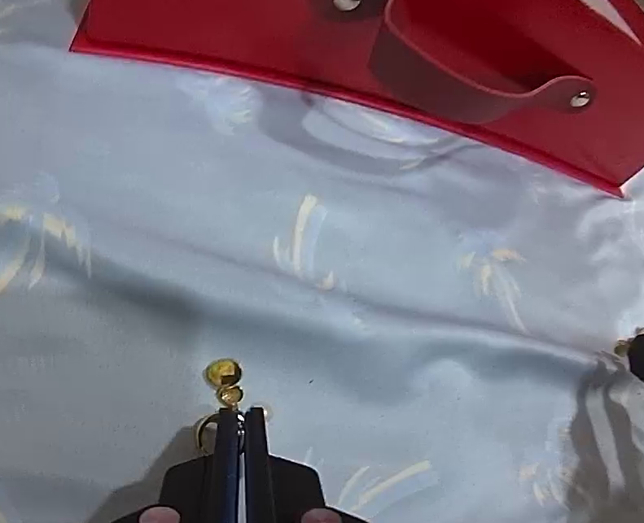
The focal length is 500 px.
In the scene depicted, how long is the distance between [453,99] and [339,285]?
0.079 m

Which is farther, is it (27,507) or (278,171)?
(278,171)

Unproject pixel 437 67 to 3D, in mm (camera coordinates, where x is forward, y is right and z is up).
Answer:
(157, 40, 64)

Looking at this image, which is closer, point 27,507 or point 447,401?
point 27,507

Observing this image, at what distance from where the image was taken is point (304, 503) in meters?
0.084

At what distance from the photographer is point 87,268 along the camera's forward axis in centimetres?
13.1

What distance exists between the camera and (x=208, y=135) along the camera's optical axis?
0.568 feet

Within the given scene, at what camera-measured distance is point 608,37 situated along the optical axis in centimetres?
18.4

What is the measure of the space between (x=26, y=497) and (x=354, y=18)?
19.3 cm

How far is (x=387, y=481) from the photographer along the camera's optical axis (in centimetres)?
13.8

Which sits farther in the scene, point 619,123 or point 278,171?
point 619,123

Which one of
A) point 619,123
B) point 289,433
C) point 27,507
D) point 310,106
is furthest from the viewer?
point 619,123

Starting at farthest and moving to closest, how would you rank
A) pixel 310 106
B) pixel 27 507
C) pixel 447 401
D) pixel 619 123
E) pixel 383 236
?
pixel 619 123
pixel 310 106
pixel 383 236
pixel 447 401
pixel 27 507

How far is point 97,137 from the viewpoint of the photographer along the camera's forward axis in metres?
0.154

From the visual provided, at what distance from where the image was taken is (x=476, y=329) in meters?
0.176

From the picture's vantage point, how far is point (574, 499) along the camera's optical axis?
0.162m

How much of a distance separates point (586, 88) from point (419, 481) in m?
0.195

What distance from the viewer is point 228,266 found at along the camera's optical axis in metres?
0.148

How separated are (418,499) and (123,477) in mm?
87

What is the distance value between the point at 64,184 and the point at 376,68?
11.3cm

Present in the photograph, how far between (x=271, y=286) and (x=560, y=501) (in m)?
0.136

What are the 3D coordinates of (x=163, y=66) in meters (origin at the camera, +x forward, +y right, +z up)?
(0.182, -0.061, 0.079)

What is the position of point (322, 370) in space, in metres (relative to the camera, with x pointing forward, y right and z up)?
(0.146, 0.001, -0.032)
